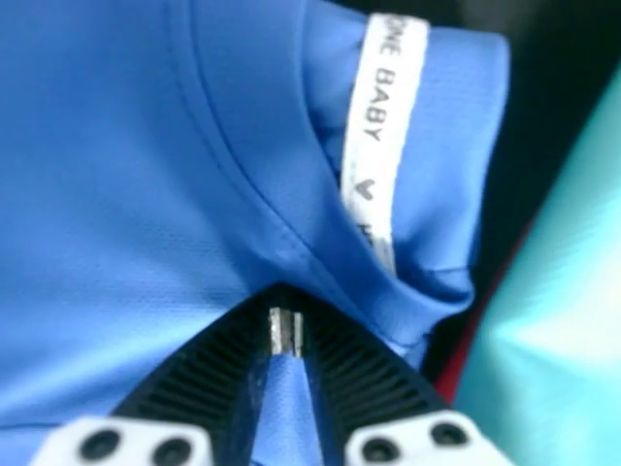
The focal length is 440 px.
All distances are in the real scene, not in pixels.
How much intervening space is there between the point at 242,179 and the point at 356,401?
0.063 metres

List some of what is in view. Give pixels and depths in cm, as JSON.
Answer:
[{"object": "white woven neck label", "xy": [383, 127], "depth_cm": 10.8}]

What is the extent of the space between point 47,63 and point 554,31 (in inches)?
4.80

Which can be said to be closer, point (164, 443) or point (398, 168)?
point (164, 443)

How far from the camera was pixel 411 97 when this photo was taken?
0.107m

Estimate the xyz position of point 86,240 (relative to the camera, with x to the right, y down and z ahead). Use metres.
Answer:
(-0.061, 0.004, 0.124)

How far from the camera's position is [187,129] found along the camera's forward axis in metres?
0.116

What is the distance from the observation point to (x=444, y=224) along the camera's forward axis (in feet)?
0.375

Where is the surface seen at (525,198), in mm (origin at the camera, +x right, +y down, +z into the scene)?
(57, -7, 116)

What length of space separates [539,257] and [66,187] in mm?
117

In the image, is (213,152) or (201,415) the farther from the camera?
(213,152)

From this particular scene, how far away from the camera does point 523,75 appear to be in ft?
0.349

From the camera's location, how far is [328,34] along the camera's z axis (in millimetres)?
106

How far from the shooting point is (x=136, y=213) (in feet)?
0.405

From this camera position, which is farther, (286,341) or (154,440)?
(286,341)

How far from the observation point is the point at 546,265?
0.087m

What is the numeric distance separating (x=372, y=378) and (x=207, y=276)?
60 mm

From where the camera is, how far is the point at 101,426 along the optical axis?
74mm
